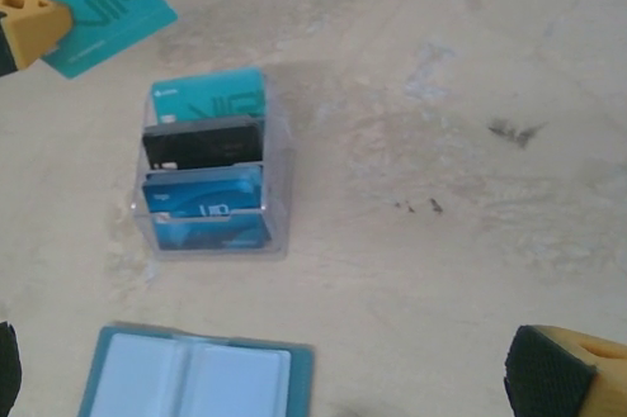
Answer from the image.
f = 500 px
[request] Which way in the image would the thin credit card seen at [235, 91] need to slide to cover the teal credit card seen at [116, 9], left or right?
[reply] left
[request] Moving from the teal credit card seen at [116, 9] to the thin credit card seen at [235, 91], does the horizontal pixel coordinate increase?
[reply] yes
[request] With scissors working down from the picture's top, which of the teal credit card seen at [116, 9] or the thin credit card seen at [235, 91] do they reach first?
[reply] the teal credit card
